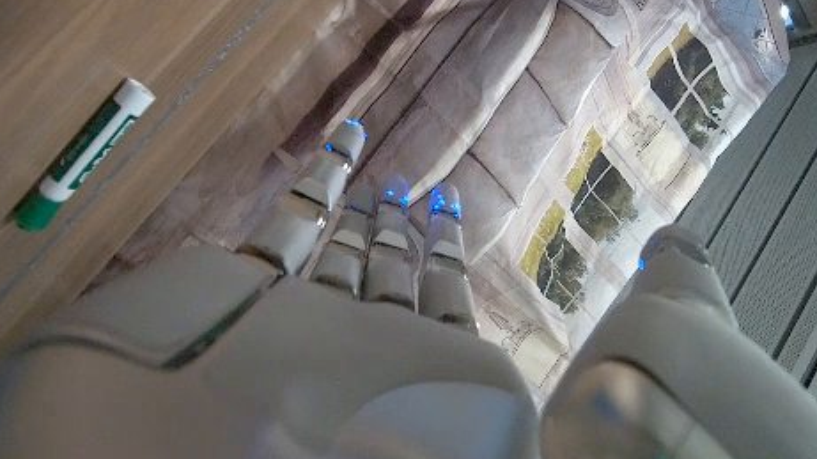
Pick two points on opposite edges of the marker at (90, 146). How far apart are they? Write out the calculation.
Real span ≈ 12.1 cm
Opposite edges: (21, 228), (142, 85)
Apparent span = sqrt((142 - 21)^2 + (228 - 85)^2) = 187 px
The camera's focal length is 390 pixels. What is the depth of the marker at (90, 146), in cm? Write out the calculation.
Depth = focal length * real span / apparent span = 390 * 12.1 / 187 = 25.2 cm
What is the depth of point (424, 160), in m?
0.661
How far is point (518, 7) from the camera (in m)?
0.733
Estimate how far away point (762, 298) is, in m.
1.376
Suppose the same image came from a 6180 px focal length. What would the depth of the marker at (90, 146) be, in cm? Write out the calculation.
Depth = focal length * real span / apparent span = 6180 * 12.1 / 187 = 399.9 cm
